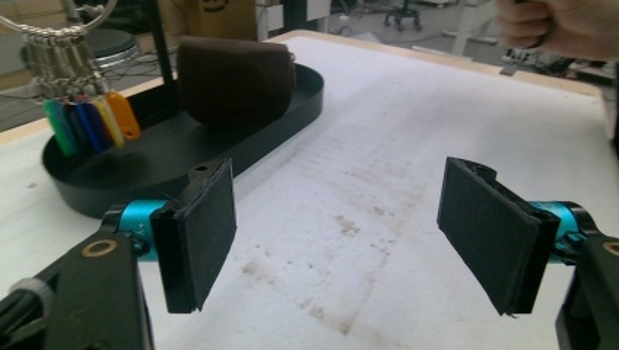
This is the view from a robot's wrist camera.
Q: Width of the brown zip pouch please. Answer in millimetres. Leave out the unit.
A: 107
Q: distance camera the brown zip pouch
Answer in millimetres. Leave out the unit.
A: 292
